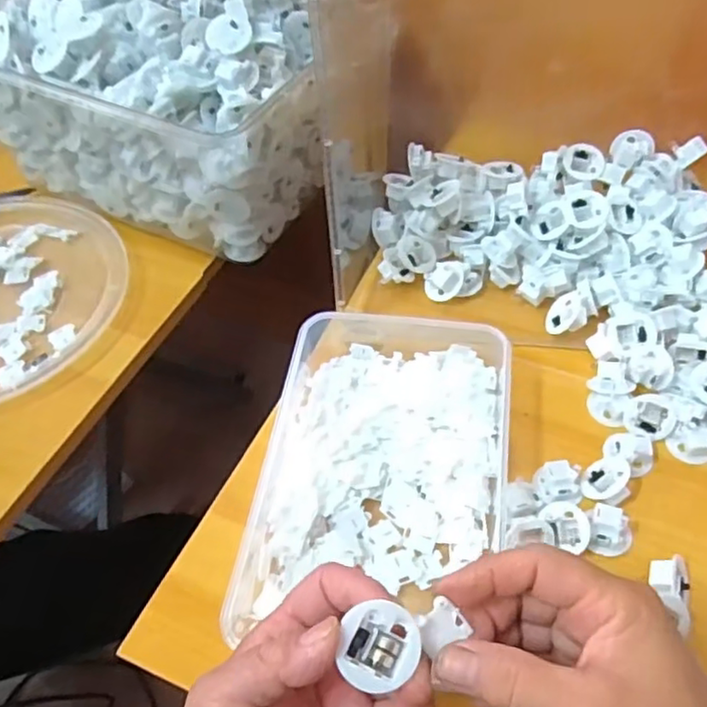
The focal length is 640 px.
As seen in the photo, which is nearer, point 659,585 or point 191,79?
point 659,585

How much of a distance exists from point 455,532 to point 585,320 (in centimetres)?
19.2

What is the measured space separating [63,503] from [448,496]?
72.2cm

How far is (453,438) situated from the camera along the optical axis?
0.41 m

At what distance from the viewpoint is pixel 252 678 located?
0.23 meters

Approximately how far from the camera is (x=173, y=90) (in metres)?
0.48

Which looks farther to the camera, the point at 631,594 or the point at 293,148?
the point at 293,148

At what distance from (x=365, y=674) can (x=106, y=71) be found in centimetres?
46.6

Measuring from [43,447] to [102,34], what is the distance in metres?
0.31

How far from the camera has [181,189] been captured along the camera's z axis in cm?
51.4

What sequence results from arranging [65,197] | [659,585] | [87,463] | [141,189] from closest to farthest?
[659,585]
[141,189]
[65,197]
[87,463]

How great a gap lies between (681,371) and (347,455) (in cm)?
24.4

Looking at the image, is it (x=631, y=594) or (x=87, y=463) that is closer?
(x=631, y=594)

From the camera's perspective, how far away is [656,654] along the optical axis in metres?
0.21

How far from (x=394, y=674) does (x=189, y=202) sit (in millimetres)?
409

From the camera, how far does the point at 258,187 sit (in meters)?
0.51

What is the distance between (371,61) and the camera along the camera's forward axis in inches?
23.51

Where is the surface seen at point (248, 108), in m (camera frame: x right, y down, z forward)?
(-0.071, -0.167, 0.464)

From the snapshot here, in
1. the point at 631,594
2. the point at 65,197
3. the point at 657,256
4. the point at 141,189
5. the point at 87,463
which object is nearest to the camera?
the point at 631,594

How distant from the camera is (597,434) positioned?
0.43 meters

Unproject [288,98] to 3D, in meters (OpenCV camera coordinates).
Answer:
(-0.046, -0.182, 0.487)

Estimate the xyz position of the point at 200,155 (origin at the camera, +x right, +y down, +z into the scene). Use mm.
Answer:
(-109, -139, 481)

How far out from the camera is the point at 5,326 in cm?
52.5
